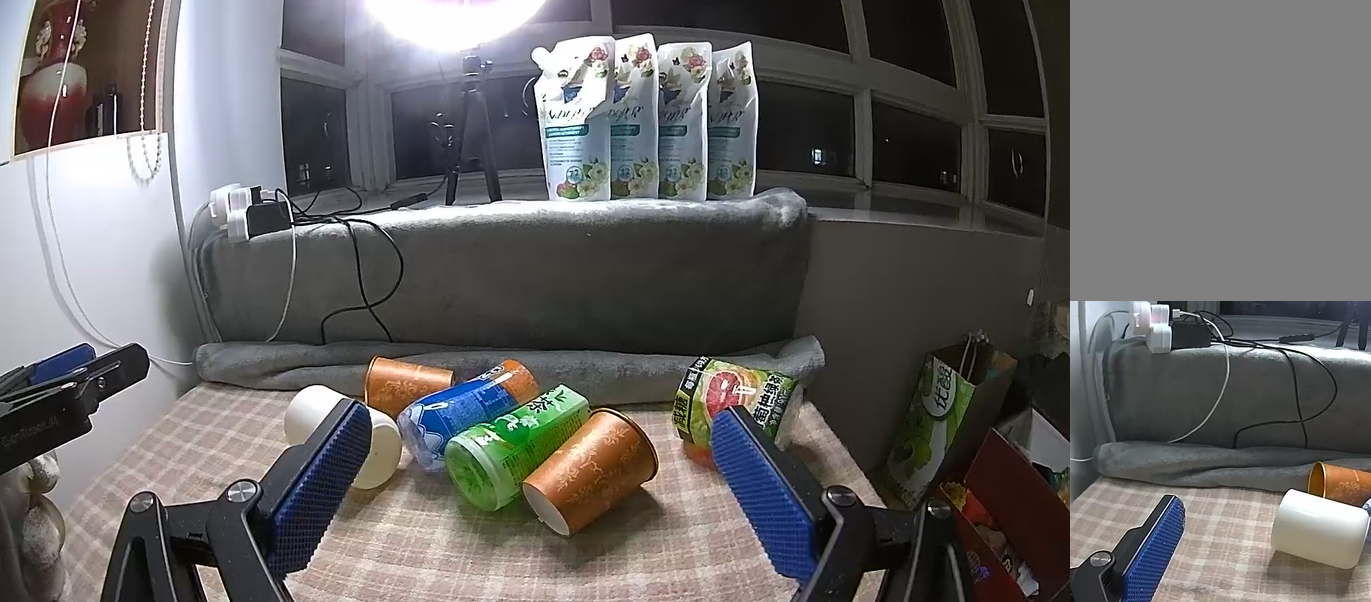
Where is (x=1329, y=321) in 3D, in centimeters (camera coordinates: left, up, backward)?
(-41.4, 51.0, -102.3)

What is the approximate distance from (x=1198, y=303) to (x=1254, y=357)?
77.5 cm

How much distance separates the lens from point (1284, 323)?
1068 mm

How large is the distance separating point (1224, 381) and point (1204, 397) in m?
0.04

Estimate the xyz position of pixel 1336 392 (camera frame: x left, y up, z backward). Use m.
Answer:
(-0.159, 0.082, -0.379)

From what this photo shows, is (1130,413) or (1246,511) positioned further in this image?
(1130,413)

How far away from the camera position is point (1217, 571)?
309 mm

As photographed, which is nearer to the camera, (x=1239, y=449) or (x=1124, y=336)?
(x=1239, y=449)

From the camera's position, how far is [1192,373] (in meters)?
0.43

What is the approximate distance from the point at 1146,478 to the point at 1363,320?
436 mm

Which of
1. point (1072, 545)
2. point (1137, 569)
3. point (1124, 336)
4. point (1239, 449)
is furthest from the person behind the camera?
point (1124, 336)

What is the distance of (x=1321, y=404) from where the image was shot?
400 millimetres

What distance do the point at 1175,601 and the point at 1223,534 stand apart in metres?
0.11

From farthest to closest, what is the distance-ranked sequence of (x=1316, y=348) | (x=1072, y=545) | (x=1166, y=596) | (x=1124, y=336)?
(x=1124, y=336)
(x=1316, y=348)
(x=1072, y=545)
(x=1166, y=596)

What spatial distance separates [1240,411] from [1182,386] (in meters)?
0.10

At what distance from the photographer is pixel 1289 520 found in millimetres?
292

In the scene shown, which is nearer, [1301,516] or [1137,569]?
[1137,569]

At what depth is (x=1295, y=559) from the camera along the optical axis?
0.32 metres

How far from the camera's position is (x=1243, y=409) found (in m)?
0.43

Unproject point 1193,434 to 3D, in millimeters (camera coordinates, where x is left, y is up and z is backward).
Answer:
(43, 27, -475)

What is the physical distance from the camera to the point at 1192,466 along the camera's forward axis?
0.44 m

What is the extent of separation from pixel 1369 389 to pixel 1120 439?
0.42 metres

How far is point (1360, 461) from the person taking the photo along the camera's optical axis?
0.40m
